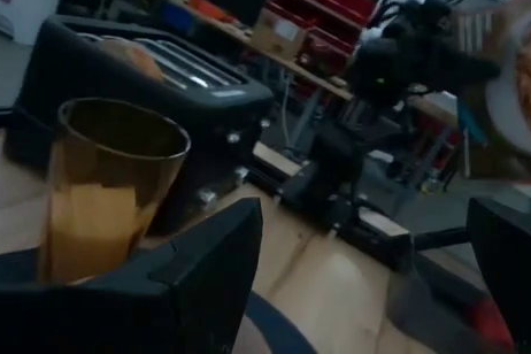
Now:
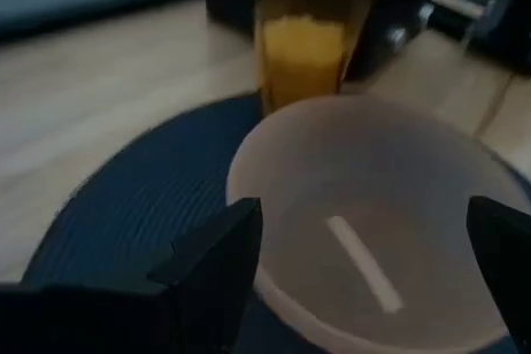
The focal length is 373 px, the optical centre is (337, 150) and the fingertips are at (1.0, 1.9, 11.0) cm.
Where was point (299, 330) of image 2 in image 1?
out of view
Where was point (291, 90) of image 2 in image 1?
[73, 259]
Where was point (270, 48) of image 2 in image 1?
[55, 220]
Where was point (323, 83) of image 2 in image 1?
[113, 256]
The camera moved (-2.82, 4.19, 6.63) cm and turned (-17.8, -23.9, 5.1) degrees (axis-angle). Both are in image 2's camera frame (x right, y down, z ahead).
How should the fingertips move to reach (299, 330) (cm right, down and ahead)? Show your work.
In image 1: out of view, so can't triangulate
Depth ≈ 15.5 cm
Right of the camera = (x - centre x) · depth / focal length = (299 - 337) · 15.5 / 373 = -1.6 cm
Down from the camera = (y - centre y) · depth / focal length = (330 - 150) · 15.5 / 373 = 7.5 cm
From the fingertips = (right, down, depth) - fingertips = (-1.6, 7.5, 15.5) - (1.0, 1.9, 11.0) = (-2.6, 5.6, 4.5) cm
Between the fingers? no
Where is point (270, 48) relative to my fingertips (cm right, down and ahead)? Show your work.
In image 1: (55, 220)
Lens distortion: small
Corrected for the turn = (55, 220) rotated by (17.8, 23.9, -5.1) degrees = (253, 114)
Disparity in y = 114 - 48 = 66 px
Pixels from centre = 114 - 150 = -36 px
Depth = (focal length · move down - pixels from centre · move ahead) / disparity = (373 · 4.19 - (-36) · 6.63) / 66 = (1562.87 - (-238.68)) / 66 = 1801.55 / 66 = 27.3 cm
Right of the camera = (x - centre x) · depth / focal length = (270 - 337) · 27.3 / 373 = -4.9 cm
Down from the camera = (y - centre y) · depth / focal length = (48 - 150) · 27.3 / 373 = -7.5 cm
From the fingertips = (right, down, depth) - fingertips = (-4.9, -7.5, 27.3) - (1.0, 1.9, 11.0) = (-5.9, -9.4, 16.3) cm
Between the fingers? no
